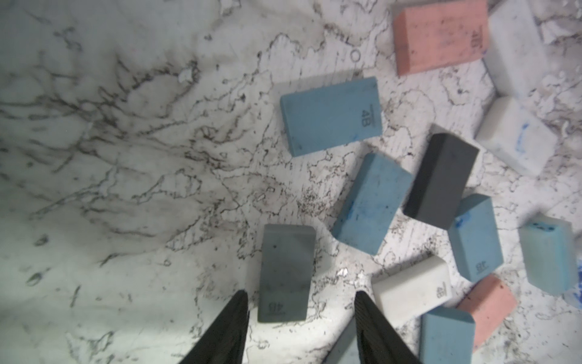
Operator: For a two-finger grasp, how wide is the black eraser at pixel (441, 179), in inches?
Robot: I'd say 1.0 in.
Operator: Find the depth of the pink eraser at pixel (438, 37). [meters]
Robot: Its depth is about 0.091 m.
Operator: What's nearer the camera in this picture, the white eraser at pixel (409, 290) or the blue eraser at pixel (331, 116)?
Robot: The blue eraser is the nearer one.
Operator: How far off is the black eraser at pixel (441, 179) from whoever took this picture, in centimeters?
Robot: About 10.2 cm.
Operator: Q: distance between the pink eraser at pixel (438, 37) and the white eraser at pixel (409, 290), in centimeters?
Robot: The distance is about 11.6 cm.
